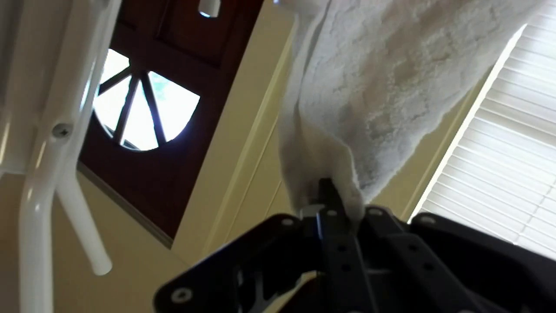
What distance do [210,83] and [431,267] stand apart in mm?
979

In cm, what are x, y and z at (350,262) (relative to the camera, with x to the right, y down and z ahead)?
(2.0, 3.0, 9.0)

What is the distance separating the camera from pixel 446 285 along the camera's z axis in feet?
0.259

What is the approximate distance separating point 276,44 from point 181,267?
32.40 inches

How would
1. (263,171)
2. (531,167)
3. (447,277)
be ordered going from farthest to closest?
1. (263,171)
2. (531,167)
3. (447,277)

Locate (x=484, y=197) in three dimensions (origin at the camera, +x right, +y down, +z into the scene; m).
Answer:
(0.436, 0.083, 0.682)

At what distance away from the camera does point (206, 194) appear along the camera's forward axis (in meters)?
0.985

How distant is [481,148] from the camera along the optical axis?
2.219 feet

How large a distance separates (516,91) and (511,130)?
0.256ft

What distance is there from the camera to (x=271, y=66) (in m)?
0.792

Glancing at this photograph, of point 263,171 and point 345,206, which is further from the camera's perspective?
point 263,171

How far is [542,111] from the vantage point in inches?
24.41

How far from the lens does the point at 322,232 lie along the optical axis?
0.350ft

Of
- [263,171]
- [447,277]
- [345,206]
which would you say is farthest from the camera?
[263,171]

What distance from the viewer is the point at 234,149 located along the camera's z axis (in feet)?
2.944

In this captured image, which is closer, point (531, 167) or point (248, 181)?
point (531, 167)

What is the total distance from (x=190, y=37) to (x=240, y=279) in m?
1.054

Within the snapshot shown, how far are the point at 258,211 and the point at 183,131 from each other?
15.26 inches

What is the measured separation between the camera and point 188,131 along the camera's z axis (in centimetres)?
106.5

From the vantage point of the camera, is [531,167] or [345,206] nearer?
[345,206]

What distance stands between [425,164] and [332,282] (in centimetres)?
69.8

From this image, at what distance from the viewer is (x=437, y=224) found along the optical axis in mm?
116

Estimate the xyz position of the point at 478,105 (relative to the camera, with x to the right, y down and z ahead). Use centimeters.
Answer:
(41.8, -11.1, 67.2)
